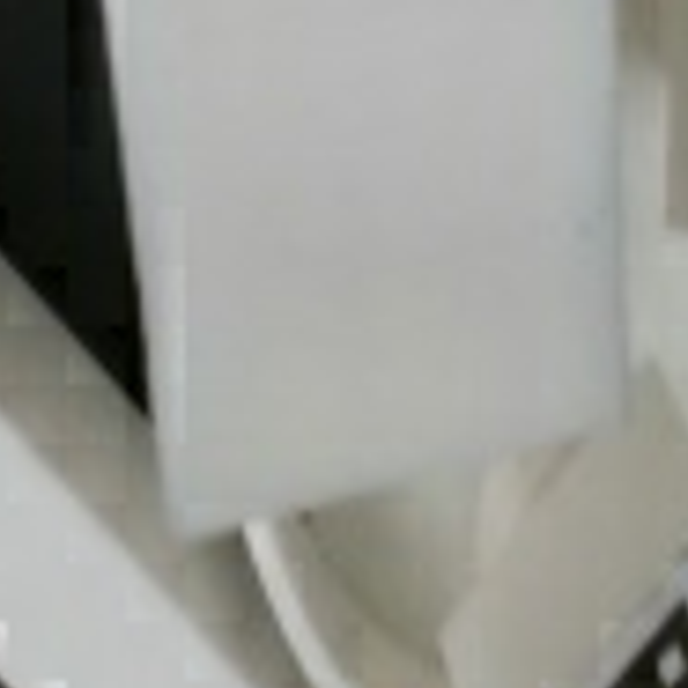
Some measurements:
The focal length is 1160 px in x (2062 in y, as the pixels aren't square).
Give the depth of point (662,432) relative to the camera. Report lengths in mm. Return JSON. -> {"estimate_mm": 156}
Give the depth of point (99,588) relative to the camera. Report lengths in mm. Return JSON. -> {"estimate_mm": 158}
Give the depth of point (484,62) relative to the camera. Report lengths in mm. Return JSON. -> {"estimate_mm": 85}
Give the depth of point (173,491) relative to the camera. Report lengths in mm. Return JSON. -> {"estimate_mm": 89}
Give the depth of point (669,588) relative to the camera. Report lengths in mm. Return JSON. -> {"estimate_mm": 147}
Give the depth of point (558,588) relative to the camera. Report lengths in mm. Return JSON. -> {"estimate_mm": 157}
